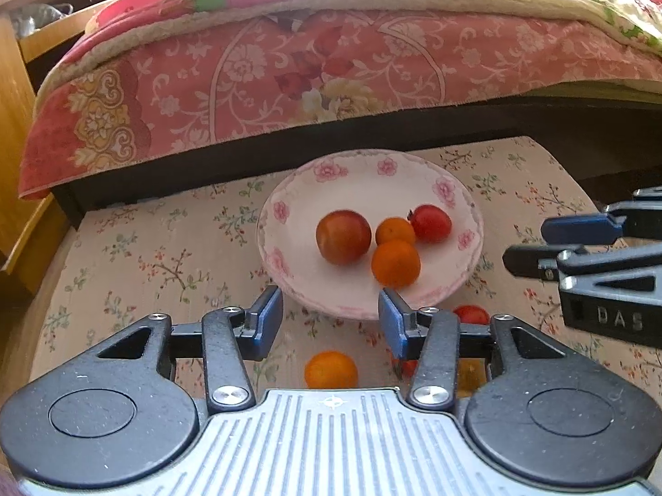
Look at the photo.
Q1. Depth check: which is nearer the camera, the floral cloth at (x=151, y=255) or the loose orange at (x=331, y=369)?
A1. It's the loose orange.

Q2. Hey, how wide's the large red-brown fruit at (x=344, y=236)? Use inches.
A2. About 1.7 in.

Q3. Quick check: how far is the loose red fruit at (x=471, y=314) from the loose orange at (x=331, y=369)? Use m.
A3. Roughly 0.100 m.

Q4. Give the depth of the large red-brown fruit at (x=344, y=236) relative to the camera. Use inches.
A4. The camera is 9.9 in from the large red-brown fruit at (x=344, y=236).

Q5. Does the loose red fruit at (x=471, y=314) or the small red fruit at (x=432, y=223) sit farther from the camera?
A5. The small red fruit sits farther back.

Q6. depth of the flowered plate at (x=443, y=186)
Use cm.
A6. That's 29.7 cm.

